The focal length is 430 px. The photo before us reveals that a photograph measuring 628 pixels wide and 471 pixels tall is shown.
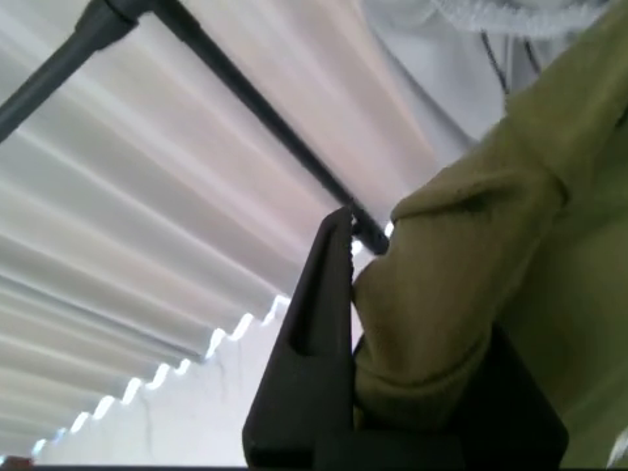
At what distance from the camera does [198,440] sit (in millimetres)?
1602

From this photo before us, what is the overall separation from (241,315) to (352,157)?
32.77 inches

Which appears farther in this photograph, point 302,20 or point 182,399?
point 182,399

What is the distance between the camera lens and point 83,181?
1.214 meters

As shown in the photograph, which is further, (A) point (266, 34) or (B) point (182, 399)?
(B) point (182, 399)

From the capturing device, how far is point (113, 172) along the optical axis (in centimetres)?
121.5

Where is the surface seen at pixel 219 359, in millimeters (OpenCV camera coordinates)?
(-388, 513, 1779)

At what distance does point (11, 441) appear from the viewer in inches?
83.94

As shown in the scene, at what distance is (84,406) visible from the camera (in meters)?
2.016

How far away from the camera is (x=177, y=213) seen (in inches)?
53.34

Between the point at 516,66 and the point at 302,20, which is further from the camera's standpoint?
the point at 302,20

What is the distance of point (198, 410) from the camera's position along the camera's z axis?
5.549 ft

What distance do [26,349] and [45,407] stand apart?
0.474 meters

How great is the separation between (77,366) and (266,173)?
1196 mm

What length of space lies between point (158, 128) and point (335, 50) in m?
0.507

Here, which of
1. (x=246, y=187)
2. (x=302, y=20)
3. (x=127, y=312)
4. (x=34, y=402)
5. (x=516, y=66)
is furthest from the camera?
(x=34, y=402)

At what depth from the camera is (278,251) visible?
1.553 m

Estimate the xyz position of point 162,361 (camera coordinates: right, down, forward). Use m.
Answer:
(-0.645, 0.544, 1.860)

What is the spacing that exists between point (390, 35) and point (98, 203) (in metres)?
1.057

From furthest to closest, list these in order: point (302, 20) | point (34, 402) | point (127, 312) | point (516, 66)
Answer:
point (34, 402)
point (127, 312)
point (302, 20)
point (516, 66)

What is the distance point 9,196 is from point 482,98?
48.95 inches

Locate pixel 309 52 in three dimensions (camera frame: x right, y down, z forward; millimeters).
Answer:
(-9, -454, 1057)

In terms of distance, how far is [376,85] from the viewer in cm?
114.0
